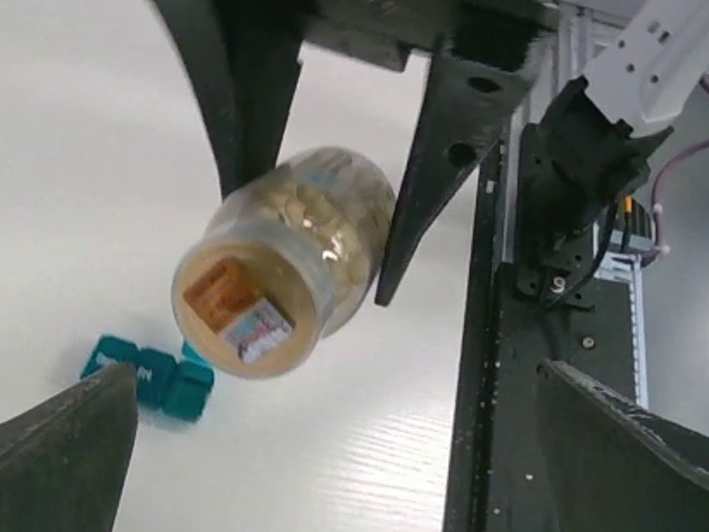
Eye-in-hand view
Question: Compute the depth of the point at (592, 177) in camera coordinates.
Options: 52.3cm | 29.1cm
Answer: 52.3cm

Question: camera to the point at (470, 294) distance pls
Options: 28.2cm | 57.8cm
Answer: 57.8cm

Question: How long would a straight line from the point at (592, 177) to the point at (654, 360) be?
Options: 9.3cm | 5.2cm | 16.8cm
Answer: 16.8cm

